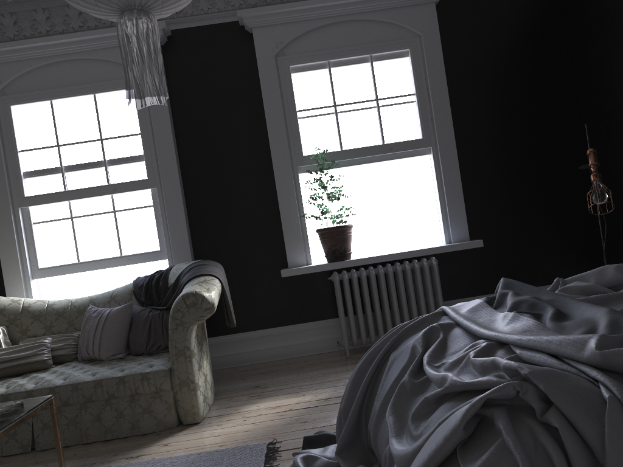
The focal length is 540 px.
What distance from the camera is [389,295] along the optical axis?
17.5 ft

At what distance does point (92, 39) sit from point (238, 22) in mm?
1424

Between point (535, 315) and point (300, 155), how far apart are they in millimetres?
3445

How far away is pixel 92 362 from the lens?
4.41 metres

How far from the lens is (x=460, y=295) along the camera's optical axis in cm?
556

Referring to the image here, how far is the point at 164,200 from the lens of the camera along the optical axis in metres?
5.32

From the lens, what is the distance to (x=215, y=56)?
215 inches

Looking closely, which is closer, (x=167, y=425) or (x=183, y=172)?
(x=167, y=425)

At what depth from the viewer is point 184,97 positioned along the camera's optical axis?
5.45 m

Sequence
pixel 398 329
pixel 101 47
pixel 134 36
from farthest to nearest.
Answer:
pixel 101 47, pixel 398 329, pixel 134 36

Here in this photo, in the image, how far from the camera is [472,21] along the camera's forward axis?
553 cm

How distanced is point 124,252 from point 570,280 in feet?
13.5

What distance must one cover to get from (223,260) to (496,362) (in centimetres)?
404

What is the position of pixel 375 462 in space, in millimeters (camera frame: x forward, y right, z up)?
(2681, 319, -1085)

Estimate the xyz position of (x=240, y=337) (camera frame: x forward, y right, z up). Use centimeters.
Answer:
(548, -73, -95)

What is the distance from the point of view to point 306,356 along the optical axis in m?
5.47

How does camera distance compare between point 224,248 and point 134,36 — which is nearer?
point 134,36

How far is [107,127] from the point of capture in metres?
5.35

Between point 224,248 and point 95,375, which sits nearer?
point 95,375

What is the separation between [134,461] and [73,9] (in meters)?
4.37

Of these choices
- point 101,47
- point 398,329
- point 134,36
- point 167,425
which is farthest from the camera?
point 101,47

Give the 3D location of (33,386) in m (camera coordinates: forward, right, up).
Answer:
(3.88, -2.00, -1.02)

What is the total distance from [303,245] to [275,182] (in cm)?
71
